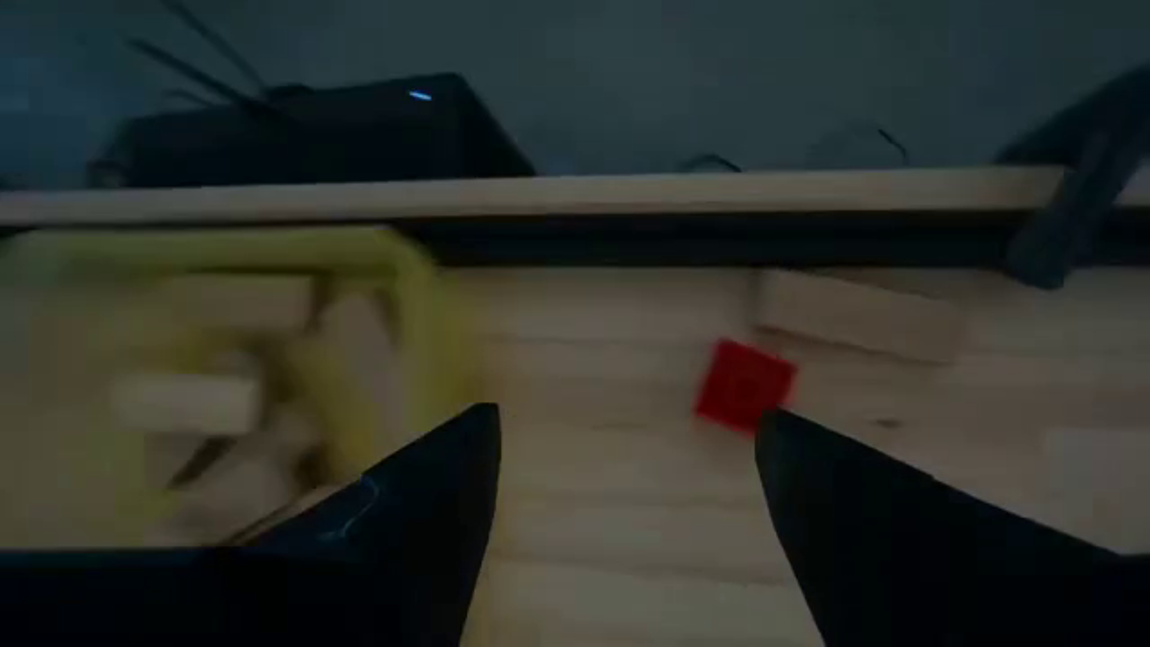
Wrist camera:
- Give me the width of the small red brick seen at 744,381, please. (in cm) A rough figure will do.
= 3
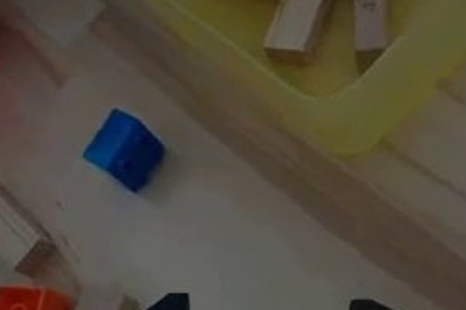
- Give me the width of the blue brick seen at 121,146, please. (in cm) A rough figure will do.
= 4
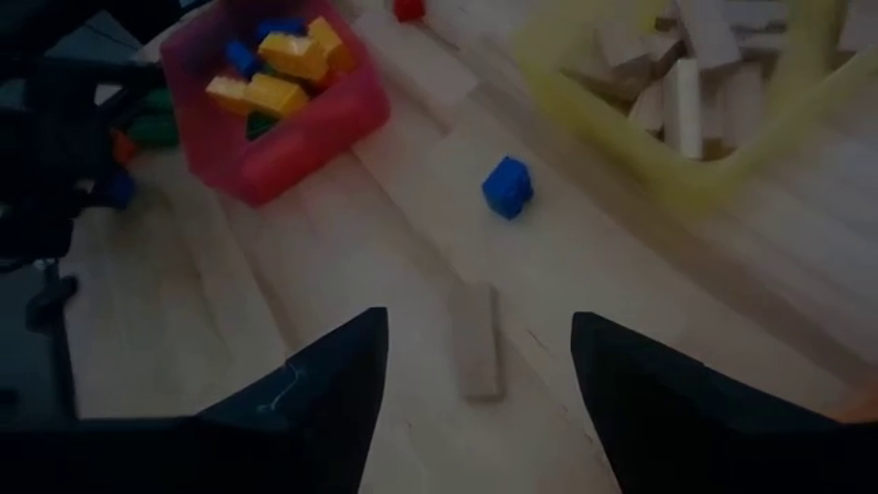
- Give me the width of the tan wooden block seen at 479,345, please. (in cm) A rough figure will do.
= 3
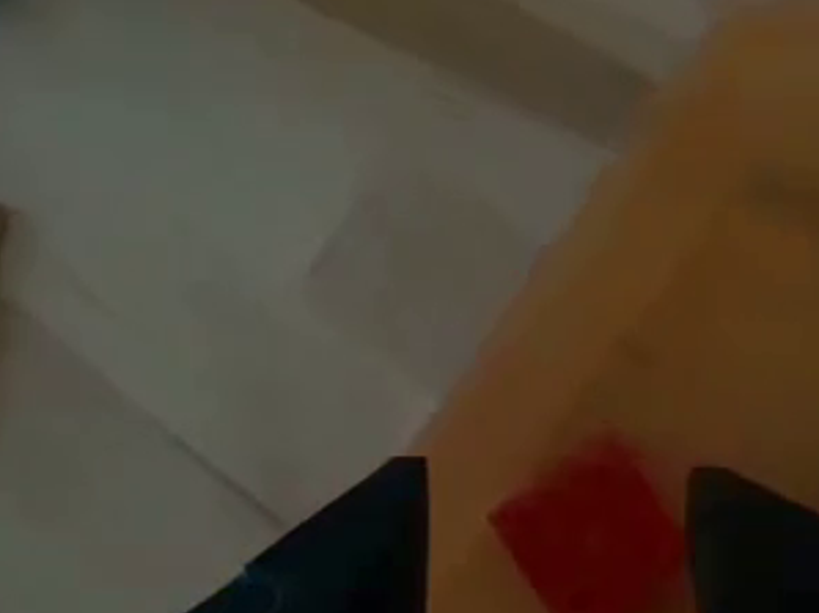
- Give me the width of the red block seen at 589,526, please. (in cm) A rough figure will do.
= 3
